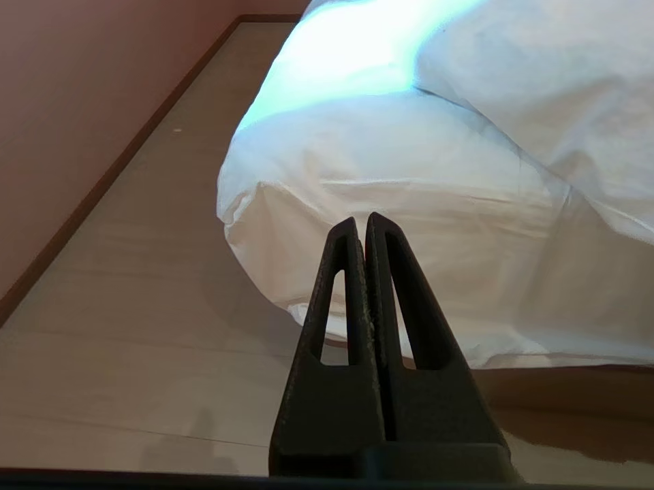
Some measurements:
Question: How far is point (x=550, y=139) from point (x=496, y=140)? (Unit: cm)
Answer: Just about 6.4 cm.

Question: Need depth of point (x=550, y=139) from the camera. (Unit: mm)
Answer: Maybe 467 mm.

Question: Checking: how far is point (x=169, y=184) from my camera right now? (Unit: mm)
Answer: Approximately 1353 mm.

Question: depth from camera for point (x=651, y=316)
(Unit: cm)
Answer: Maybe 55.5 cm.

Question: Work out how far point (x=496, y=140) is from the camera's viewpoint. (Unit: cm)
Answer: That's 51.8 cm.

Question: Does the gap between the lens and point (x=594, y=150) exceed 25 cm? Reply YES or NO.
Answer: YES.

